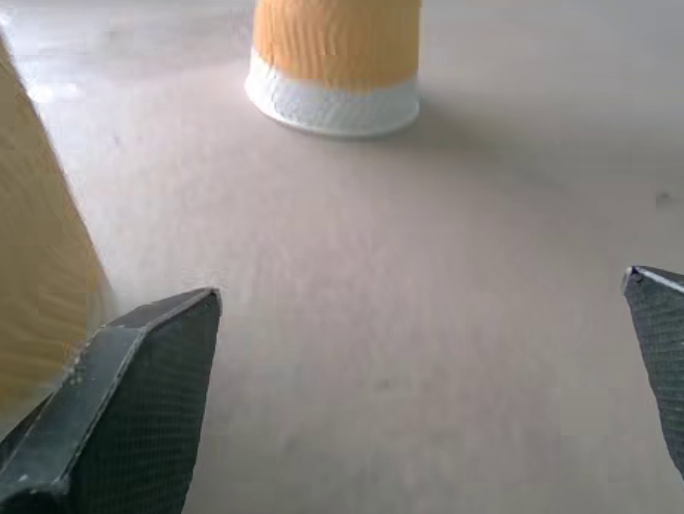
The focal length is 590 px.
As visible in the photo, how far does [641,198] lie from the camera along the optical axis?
0.208 metres

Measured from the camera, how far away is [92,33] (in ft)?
0.959

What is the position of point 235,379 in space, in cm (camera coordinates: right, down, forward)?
(-2.5, 2.8, 13.6)

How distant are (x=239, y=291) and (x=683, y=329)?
110 mm

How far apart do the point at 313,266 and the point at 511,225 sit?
6.9 cm

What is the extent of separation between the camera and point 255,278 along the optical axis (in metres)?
0.164

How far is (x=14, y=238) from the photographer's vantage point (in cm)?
10.2

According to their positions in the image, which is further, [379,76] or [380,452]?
[379,76]

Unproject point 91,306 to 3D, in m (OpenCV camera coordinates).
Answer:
(-0.055, 0.011, 0.131)

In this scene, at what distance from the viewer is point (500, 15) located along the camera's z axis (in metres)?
0.357

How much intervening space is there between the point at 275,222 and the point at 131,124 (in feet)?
0.271

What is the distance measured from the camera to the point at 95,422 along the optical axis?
62 mm

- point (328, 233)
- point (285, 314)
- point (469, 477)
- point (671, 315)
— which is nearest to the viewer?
point (671, 315)

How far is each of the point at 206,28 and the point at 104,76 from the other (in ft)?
0.233

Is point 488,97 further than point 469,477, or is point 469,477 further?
point 488,97

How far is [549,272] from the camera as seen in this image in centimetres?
17.3

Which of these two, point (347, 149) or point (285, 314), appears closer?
point (285, 314)

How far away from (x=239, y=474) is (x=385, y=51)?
16.3 centimetres

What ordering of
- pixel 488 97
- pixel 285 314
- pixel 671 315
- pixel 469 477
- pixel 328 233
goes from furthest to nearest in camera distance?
pixel 488 97
pixel 328 233
pixel 285 314
pixel 469 477
pixel 671 315

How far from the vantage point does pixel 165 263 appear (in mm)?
167

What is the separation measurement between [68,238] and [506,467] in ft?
0.336

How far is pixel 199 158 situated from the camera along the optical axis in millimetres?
211

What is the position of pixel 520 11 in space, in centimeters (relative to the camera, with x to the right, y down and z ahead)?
(11.3, -15.7, 36.8)
